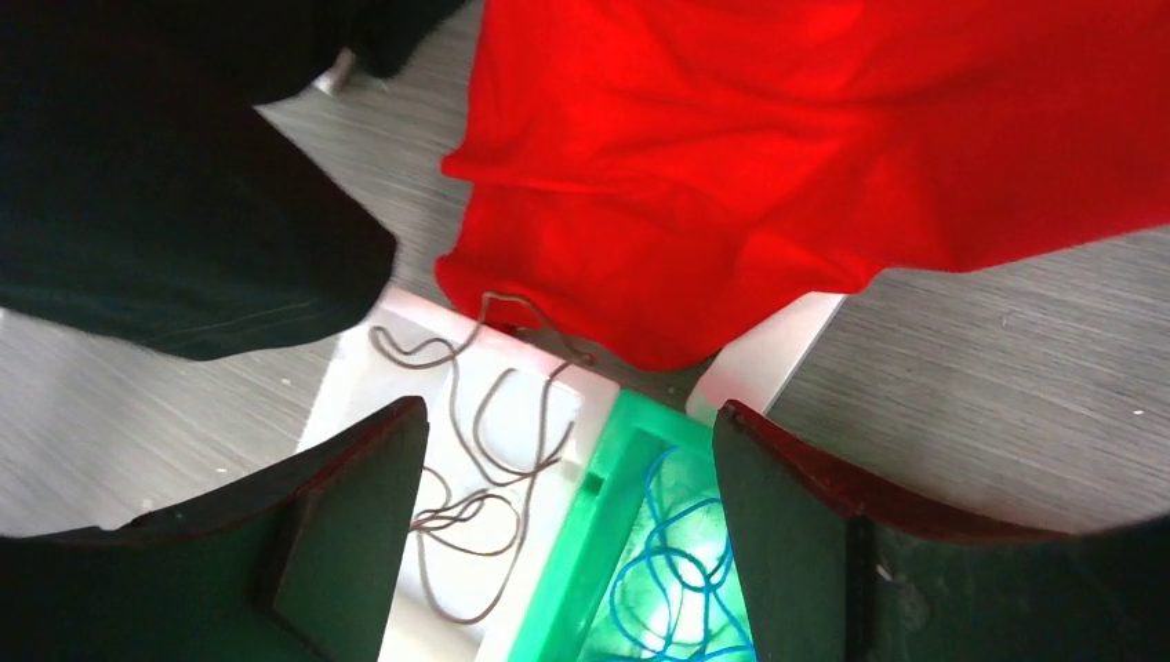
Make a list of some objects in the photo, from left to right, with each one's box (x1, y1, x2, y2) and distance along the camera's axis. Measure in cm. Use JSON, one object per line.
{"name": "black cloth", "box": [0, 0, 411, 360], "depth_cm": 13.5}
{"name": "white plastic bin", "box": [298, 288, 619, 662], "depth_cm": 25.4}
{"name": "brown string", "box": [370, 292, 593, 625], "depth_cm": 31.5}
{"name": "red cloth", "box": [436, 0, 1170, 370], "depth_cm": 27.9}
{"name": "green plastic bin", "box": [509, 392, 748, 662], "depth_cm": 22.1}
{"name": "blue string", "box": [602, 447, 755, 662], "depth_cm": 27.1}

